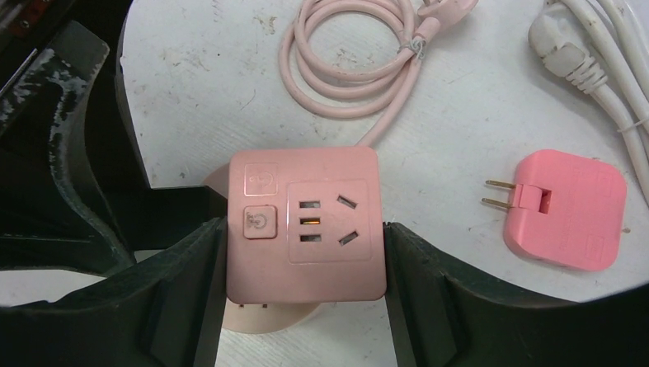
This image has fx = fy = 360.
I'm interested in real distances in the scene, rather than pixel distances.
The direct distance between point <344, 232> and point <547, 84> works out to 19.7 centimetres.
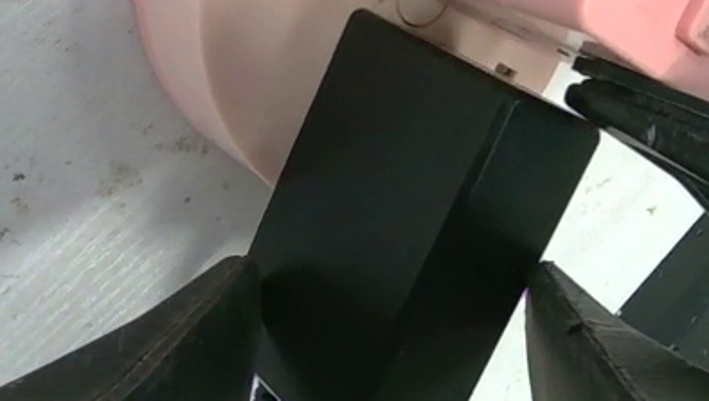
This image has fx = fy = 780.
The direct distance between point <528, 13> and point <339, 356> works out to 6.6 centimetres.
